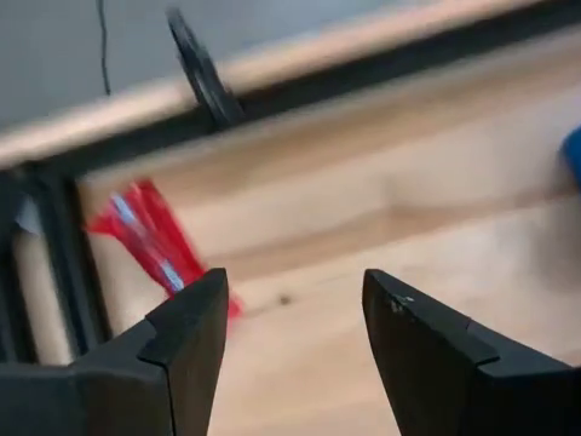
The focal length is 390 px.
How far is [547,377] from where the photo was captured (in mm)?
47

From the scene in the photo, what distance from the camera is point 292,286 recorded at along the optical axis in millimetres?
247

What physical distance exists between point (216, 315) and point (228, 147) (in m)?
0.18

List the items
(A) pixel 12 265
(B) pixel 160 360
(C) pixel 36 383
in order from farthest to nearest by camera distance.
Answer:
(A) pixel 12 265
(B) pixel 160 360
(C) pixel 36 383

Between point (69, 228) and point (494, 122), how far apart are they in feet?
0.89

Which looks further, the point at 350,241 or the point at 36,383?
the point at 350,241

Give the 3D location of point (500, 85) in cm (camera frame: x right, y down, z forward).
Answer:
(12.8, -8.1, 24.8)

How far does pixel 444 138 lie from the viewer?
0.813 ft

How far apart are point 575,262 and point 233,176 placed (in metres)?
0.21

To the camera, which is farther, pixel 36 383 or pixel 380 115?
pixel 380 115

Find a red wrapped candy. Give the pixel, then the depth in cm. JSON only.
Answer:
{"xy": [143, 234], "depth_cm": 23.7}

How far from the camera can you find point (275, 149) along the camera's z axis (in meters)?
0.25

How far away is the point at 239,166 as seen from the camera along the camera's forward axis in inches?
9.90

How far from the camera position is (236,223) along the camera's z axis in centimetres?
25.0

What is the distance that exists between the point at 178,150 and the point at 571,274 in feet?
0.83

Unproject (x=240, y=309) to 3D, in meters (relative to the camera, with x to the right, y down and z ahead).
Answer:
(-0.032, 0.058, 0.247)

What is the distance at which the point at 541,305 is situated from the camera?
9.50 inches

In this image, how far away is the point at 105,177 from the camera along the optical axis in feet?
0.83
